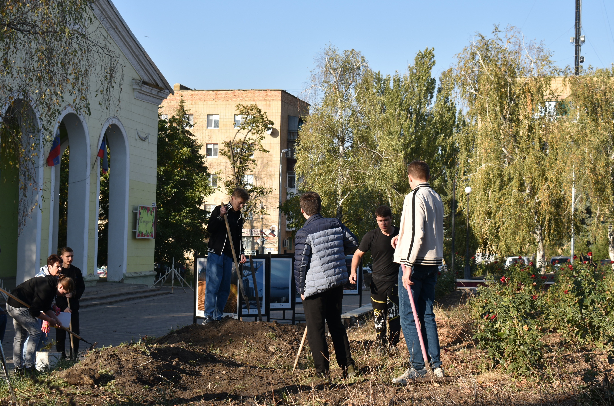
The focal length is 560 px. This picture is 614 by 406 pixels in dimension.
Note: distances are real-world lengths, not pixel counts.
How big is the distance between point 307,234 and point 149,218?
17.4m

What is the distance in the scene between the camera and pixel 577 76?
2450cm

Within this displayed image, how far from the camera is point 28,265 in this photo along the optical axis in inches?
622

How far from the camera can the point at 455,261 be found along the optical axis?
28734 millimetres

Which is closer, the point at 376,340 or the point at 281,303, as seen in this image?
the point at 376,340

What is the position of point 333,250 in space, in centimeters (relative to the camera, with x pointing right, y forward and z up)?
(26, 562, -48)

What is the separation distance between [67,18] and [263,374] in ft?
24.8

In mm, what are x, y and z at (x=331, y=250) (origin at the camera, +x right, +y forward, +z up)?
(247, 5613, -473)

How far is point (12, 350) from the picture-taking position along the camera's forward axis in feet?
27.8

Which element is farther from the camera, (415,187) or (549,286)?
(549,286)

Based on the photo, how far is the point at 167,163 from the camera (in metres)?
34.0

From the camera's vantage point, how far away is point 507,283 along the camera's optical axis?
9562 millimetres

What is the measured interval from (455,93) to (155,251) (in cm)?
1897

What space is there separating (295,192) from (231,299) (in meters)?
43.2

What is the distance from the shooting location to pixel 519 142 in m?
23.7

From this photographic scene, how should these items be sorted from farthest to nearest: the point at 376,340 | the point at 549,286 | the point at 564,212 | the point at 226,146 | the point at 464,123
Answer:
the point at 226,146 > the point at 464,123 > the point at 564,212 > the point at 549,286 > the point at 376,340

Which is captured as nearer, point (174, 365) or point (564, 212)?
point (174, 365)

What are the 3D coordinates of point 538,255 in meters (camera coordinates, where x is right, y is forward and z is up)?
(10.81, 26.25, -2.45)

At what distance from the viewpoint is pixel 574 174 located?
22703mm

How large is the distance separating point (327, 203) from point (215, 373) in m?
23.8

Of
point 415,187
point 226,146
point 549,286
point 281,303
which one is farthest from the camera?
point 226,146

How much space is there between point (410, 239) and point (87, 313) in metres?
11.5

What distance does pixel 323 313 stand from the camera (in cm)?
555
